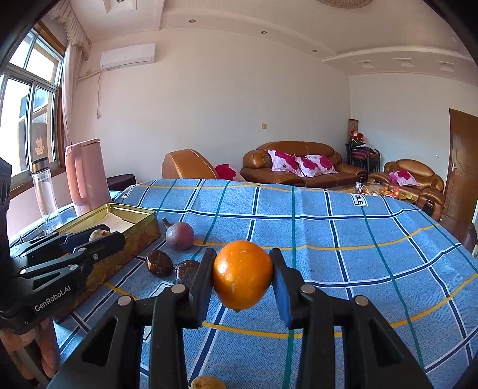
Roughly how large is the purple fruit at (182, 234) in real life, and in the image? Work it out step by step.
True span ≈ 4.8 cm
Edge pixels: (165, 234), (194, 234)
Span in the image = 194 - 165 = 29 px
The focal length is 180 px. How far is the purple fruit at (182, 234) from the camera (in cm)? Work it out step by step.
Depth = focal length * true span / span in the image = 180 * 4.8 / 29 = 29.8 cm
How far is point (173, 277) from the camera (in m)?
0.233
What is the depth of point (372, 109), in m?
2.905
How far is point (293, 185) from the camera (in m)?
2.152
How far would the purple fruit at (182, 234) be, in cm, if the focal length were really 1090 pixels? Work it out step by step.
Depth = focal length * true span / span in the image = 1090 * 4.8 / 29 = 180.4 cm
